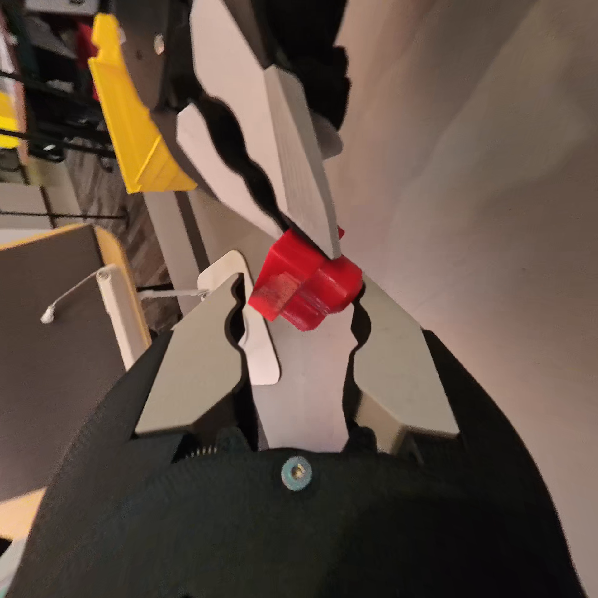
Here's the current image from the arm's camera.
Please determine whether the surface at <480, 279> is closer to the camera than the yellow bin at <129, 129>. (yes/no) yes
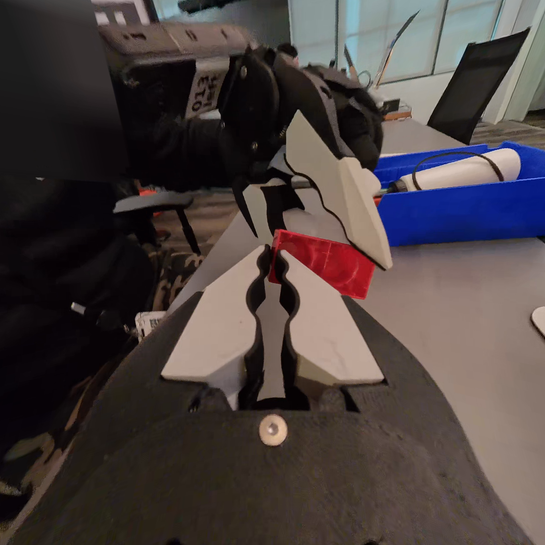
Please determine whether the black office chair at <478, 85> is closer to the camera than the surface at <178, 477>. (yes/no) no
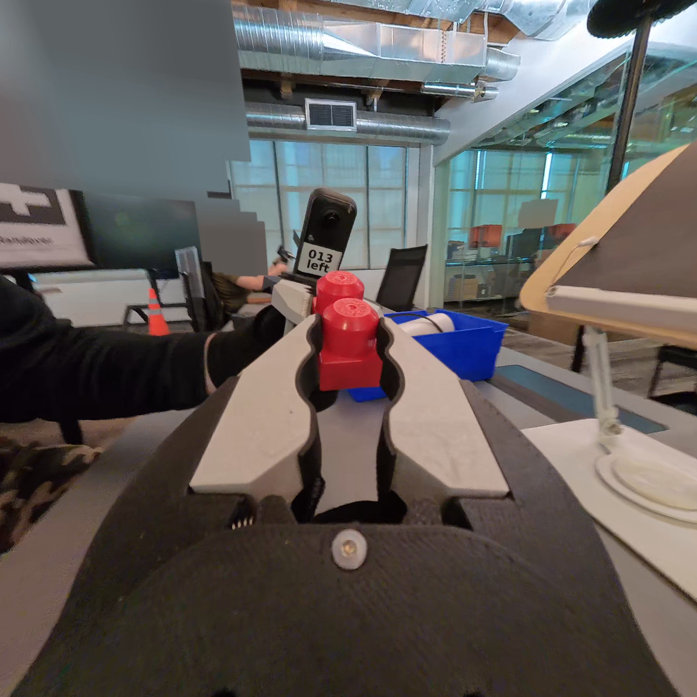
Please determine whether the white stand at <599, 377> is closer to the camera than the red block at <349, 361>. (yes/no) no
